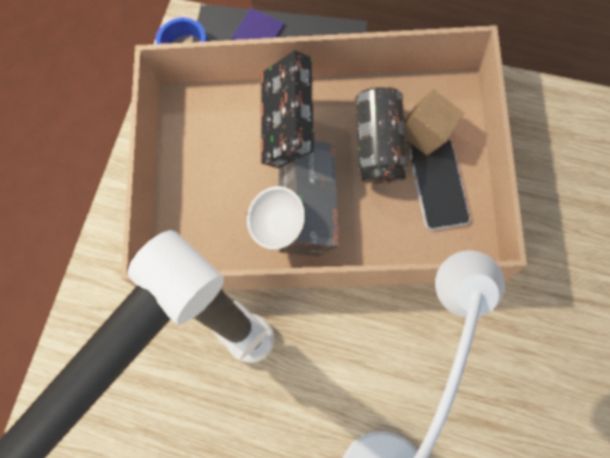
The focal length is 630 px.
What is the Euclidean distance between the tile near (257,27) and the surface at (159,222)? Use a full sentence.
Going straight from the tile near (257,27) to the surface at (159,222) covers 16.3 in.

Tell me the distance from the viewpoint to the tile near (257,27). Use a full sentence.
The photo places the tile near (257,27) at a depth of 46.4 in.

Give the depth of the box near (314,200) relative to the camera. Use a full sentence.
The box near (314,200) has a depth from the camera of 39.2 in.

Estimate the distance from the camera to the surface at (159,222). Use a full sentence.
The scene depth at the surface at (159,222) is 42.9 in.

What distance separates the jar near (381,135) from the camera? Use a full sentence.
In this image, the depth of the jar near (381,135) is roughly 39.8 in.

